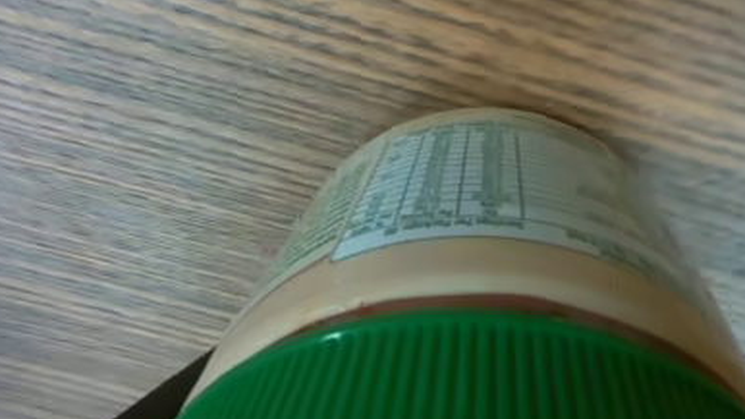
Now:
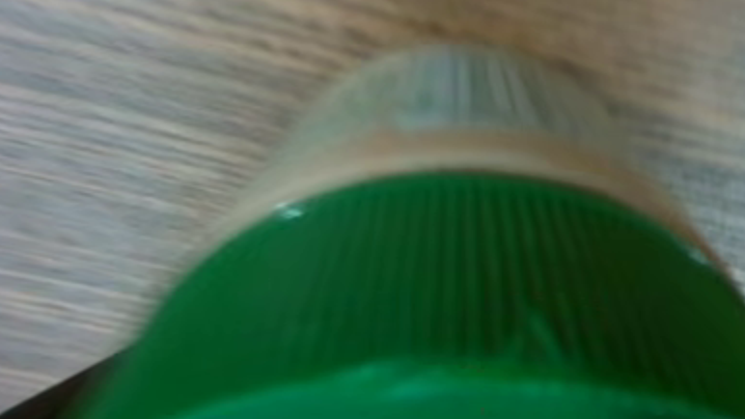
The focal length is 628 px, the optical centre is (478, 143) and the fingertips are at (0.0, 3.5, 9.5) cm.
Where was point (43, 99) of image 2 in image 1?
[102, 99]
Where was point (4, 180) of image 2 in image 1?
[60, 180]
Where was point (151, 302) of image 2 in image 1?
[198, 310]
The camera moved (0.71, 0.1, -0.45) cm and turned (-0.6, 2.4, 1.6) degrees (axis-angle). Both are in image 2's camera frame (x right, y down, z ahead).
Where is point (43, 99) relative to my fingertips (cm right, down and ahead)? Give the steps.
Match in image 1: (102, 99)
Lens distortion: small, but the shift is too small to rely on once the turn is undone
Depth by eye ≈ 11.2 cm
Right of the camera = (x − centre x) × depth / focal length = (43 − 478) × 11.2 / 628 = -7.8 cm
Down from the camera = (y − centre y) × depth / focal length = (99 − 143) × 11.2 / 628 = -0.8 cm
From the fingertips = (right, down, depth) − fingertips = (-7.8, -0.8, 11.2) − (0.0, 3.5, 9.5) = (-7.8, -4.3, 1.7) cm
If I closed now, would that point be between the fingertips? no
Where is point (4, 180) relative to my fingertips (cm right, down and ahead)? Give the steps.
Match in image 1: (60, 180)
Lens distortion: small, but the shift is too small to rely on once the turn is undone
Depth by eye ≈ 11.7 cm
Right of the camera = (x − centre x) × depth / focal length = (4 − 478) × 11.7 / 628 = -8.8 cm
Down from the camera = (y − centre y) × depth / focal length = (180 − 143) × 11.7 / 628 = 0.7 cm
From the fingertips = (right, down, depth) − fingertips = (-8.8, 0.7, 11.7) − (0.0, 3.5, 9.5) = (-8.8, -2.8, 2.2) cm
If I closed now, would that point be between the fingertips? no
